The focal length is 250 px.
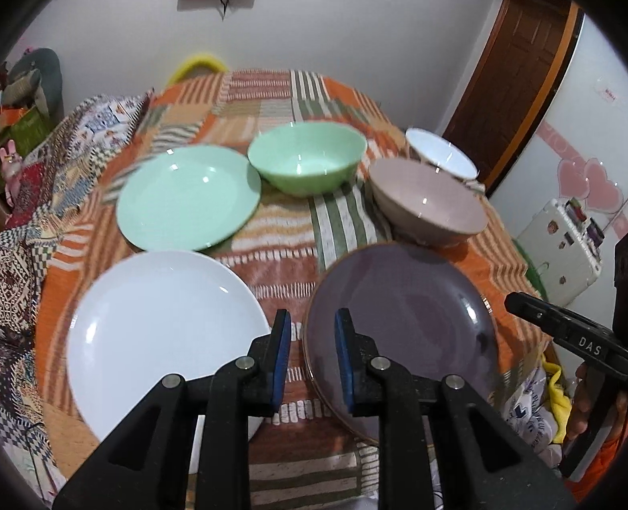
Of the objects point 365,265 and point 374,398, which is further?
point 365,265

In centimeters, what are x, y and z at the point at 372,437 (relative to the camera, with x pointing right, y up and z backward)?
(3.9, -12.2, -12.8)

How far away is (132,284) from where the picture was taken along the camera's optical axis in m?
0.183

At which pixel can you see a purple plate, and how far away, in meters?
[410, 315], 0.207 meters

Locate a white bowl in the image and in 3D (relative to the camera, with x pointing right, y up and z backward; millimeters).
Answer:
(440,153), at (244, 195, -400)

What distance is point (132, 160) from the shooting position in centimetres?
36.9

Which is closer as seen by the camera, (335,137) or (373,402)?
(373,402)

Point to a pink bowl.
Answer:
(428, 203)

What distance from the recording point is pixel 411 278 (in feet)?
0.736

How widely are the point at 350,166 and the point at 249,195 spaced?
0.119 metres

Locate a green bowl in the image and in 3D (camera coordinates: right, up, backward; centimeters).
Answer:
(308, 159), at (-0.7, 13.4, -32.8)

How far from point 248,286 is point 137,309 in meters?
0.109

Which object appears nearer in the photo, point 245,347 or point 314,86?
point 245,347

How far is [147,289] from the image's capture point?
0.185 meters

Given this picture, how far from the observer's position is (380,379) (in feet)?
0.232

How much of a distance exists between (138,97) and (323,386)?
2.644ft

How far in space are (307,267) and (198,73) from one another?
1.426m

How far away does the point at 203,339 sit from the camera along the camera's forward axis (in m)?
0.174

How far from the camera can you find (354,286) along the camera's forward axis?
0.210 meters

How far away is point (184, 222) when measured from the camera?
244 millimetres

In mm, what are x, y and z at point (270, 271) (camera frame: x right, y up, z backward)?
(-40, -15, -221)

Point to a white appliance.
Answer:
[562,243]

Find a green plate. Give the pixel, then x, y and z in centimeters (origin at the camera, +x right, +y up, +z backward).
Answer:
(186,199), at (-15.3, 6.6, -26.3)
